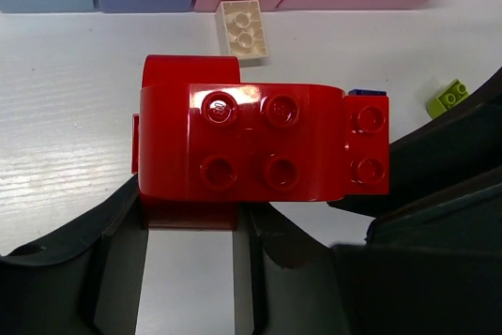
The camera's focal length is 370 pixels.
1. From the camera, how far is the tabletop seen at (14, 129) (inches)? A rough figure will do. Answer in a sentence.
From where the picture was taken, the tabletop seen at (14, 129) is about 10 in away.
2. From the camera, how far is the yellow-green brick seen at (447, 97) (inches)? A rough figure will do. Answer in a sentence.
From where the picture was taken, the yellow-green brick seen at (447, 97) is about 13 in away.
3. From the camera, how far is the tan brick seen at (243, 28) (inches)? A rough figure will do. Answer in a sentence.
From where the picture was taken, the tan brick seen at (243, 28) is about 11 in away.
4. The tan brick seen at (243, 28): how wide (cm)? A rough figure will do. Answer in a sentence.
The estimated width of the tan brick seen at (243, 28) is 3 cm.
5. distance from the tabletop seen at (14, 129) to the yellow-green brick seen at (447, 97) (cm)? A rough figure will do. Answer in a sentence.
The segment joining the tabletop seen at (14, 129) and the yellow-green brick seen at (447, 97) has a length of 36 cm.
